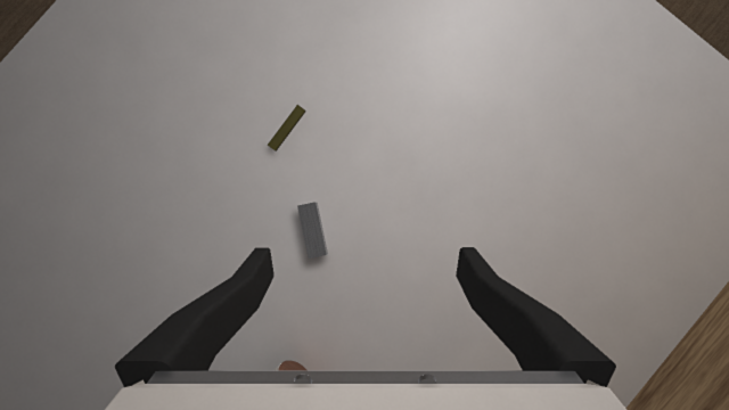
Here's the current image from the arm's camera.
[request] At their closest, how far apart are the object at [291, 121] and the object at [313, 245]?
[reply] 8.2 cm
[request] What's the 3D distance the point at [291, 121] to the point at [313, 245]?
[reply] 17.2 cm
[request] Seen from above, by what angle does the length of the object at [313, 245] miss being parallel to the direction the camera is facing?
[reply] 15°
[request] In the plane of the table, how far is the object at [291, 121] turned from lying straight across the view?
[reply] 54°
